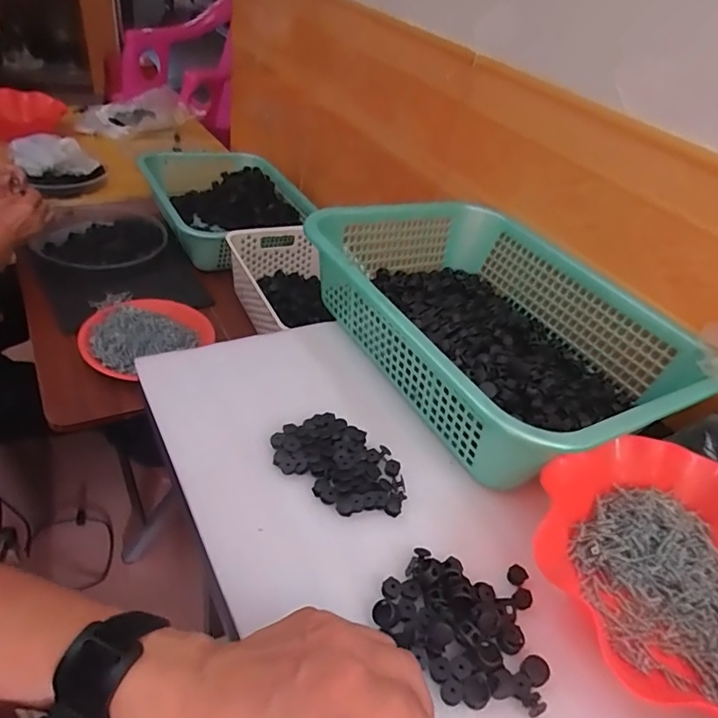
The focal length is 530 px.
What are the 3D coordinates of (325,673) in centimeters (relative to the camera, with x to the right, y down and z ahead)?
(-1.7, 15.5, 25.9)

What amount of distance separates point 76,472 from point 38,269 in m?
0.470

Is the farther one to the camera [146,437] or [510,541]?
[146,437]

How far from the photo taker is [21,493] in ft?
3.537

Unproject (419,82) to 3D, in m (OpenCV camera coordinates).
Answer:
(0.160, -0.725, 1.415)

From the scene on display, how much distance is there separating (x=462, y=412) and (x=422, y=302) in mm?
234

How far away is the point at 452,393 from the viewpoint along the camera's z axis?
1.455ft

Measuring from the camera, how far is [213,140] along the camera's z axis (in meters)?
1.400

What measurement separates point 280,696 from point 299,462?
20.1 cm

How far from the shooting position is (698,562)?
416mm

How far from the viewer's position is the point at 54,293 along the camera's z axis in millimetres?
857

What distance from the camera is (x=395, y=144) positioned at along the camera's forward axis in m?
1.719

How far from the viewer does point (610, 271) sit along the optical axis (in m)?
0.636

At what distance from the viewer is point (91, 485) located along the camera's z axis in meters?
1.145

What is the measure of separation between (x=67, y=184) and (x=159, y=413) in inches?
33.99

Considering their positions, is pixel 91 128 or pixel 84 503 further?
pixel 91 128

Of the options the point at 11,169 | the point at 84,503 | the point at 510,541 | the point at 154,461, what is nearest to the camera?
the point at 510,541

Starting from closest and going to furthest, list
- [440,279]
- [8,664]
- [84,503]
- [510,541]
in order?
1. [8,664]
2. [510,541]
3. [440,279]
4. [84,503]

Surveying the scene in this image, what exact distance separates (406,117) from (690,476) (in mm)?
1406

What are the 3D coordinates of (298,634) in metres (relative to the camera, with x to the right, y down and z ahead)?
(-0.033, 0.149, 0.285)

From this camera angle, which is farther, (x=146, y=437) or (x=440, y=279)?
(x=146, y=437)

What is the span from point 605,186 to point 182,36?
206.5cm

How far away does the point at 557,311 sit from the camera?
64.5cm
